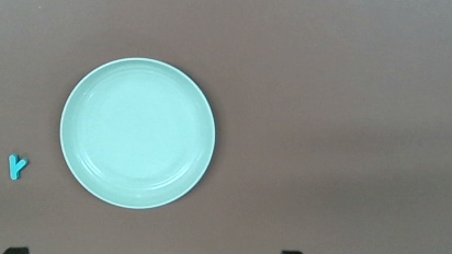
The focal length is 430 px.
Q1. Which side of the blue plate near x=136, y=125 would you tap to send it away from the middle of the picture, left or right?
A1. right

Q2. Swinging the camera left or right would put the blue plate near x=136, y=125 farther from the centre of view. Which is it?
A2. right

